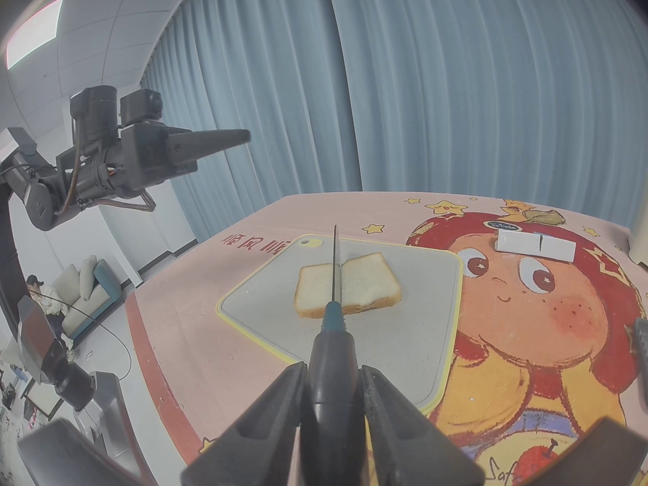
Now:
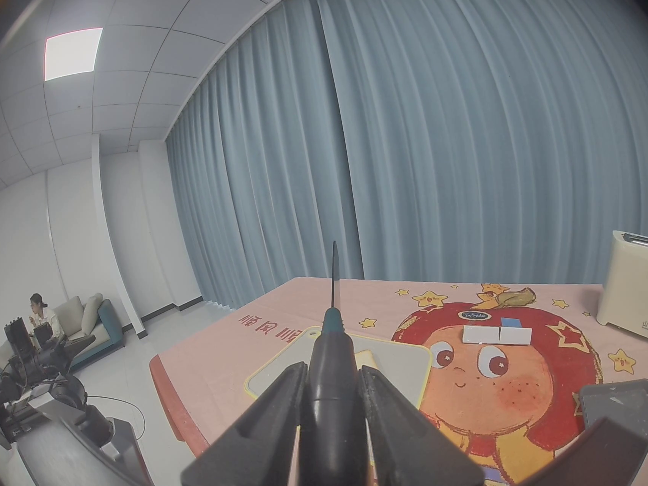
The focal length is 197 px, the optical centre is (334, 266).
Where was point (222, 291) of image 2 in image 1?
[214, 227]
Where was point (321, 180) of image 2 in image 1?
[315, 93]
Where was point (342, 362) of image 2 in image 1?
on the gripper
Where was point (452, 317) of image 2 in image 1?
[476, 225]
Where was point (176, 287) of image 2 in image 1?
[169, 234]
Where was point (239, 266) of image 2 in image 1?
[230, 201]
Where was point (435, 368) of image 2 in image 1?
[468, 277]
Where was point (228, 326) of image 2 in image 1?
[209, 248]
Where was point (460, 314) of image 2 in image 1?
[486, 223]
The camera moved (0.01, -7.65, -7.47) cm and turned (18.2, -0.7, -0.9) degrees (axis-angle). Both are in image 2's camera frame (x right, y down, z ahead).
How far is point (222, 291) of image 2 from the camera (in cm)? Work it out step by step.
Match in image 1: (214, 227)
Lens distortion: too large to triangulate
Depth ≈ 231.3 cm
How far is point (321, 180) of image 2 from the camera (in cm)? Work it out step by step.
Match in image 1: (315, 93)
Lens distortion: too large to triangulate
Depth ≈ 111.0 cm
